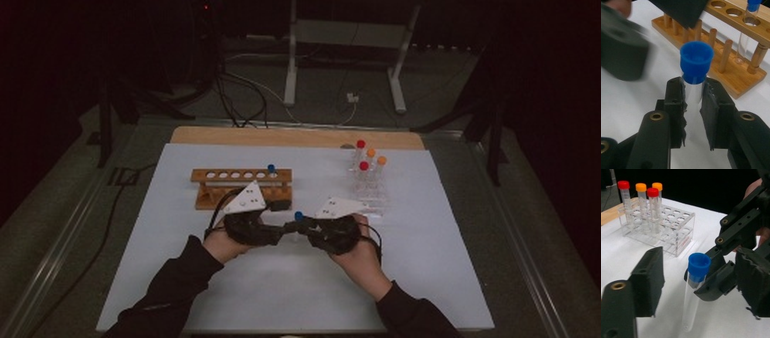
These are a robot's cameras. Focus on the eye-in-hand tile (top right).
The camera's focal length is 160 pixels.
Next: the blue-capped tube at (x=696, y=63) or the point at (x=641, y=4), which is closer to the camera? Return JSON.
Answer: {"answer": "blue-capped tube at (x=696, y=63)"}
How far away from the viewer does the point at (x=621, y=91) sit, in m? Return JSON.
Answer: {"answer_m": 0.244}
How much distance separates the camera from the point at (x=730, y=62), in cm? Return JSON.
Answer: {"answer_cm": 26.9}
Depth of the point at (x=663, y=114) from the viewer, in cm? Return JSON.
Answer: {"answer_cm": 7.0}
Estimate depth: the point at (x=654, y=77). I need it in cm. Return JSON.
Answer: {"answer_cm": 26.4}
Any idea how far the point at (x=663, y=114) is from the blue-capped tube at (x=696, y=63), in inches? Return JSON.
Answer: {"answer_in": 1.0}
